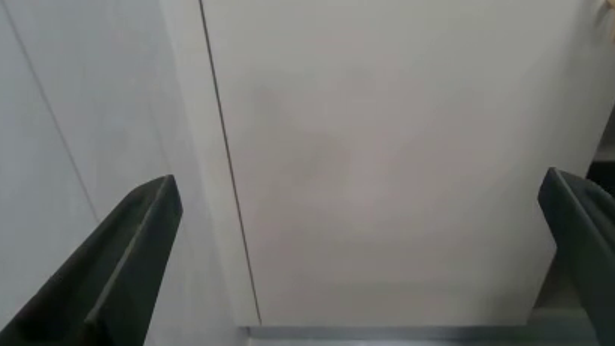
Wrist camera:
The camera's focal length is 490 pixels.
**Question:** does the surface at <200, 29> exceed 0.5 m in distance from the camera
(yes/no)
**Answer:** no

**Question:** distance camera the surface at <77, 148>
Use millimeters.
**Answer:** 284 mm

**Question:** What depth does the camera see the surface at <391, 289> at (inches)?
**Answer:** 25.0 in

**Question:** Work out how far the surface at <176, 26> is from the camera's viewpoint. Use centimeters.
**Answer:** 42.0 cm

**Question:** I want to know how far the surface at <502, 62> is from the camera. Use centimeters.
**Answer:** 45.1 cm

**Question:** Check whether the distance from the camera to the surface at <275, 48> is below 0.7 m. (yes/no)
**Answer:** yes

